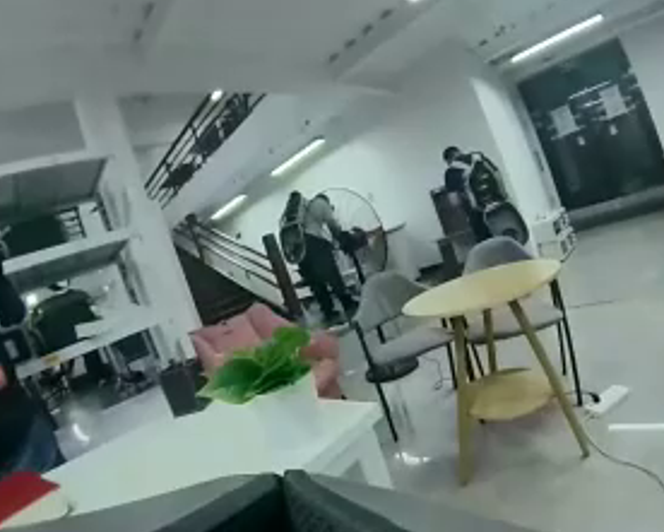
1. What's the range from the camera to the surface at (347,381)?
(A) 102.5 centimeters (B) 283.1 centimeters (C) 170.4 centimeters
(B)
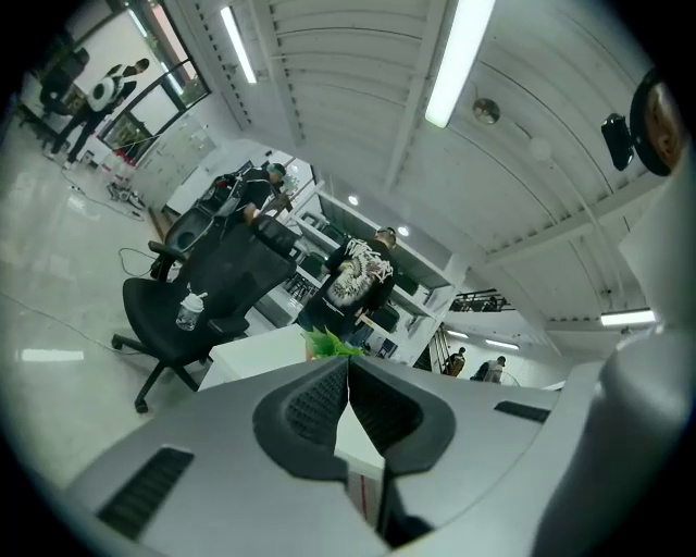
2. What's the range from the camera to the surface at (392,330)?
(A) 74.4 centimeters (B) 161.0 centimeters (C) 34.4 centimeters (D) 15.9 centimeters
(B)
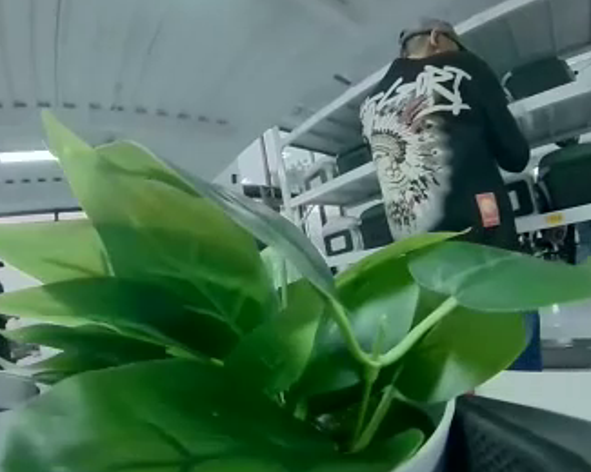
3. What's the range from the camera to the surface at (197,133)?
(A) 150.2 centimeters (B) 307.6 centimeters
(B)
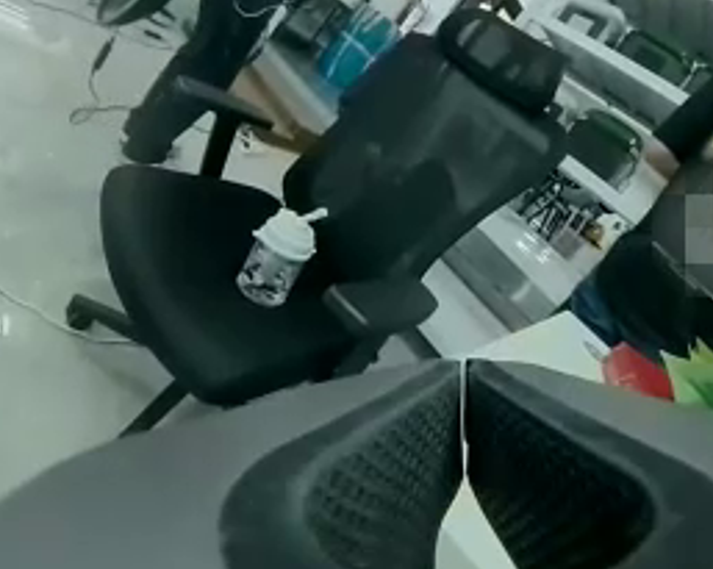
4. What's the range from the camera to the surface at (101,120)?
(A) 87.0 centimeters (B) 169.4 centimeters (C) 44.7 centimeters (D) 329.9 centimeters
(B)
